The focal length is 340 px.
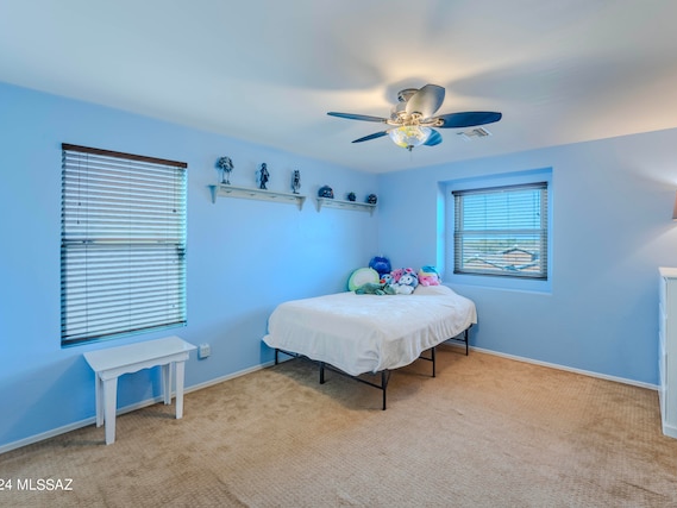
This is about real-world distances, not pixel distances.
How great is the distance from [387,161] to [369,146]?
701 mm

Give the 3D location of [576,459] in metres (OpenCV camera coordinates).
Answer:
(1.47, 1.27, 2.08)

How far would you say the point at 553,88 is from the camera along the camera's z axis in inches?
86.9

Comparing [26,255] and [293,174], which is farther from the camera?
[293,174]

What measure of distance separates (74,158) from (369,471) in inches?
116

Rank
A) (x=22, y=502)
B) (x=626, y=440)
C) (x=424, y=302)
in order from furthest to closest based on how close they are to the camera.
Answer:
1. (x=424, y=302)
2. (x=626, y=440)
3. (x=22, y=502)

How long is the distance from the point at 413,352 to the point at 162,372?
6.94ft

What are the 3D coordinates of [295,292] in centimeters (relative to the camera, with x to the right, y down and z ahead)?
(-49, 45, 404)

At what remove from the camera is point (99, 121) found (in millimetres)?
2667

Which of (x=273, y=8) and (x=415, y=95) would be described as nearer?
(x=273, y=8)

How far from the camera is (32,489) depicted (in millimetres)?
1935

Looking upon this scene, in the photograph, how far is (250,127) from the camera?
3.11m

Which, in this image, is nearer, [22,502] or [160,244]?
[22,502]

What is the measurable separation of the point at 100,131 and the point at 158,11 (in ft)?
4.95

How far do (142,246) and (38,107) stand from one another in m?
1.14

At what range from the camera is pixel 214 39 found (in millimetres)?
1767

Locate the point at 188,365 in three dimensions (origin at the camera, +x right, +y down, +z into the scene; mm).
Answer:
(-1351, 1013, 3161)

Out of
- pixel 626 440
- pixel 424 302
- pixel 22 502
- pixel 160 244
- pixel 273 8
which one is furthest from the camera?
pixel 424 302

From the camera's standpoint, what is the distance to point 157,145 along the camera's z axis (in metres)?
2.97

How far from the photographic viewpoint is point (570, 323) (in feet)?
11.4

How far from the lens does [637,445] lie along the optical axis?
2.19 metres

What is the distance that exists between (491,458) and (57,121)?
12.1ft

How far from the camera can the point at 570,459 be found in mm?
2076
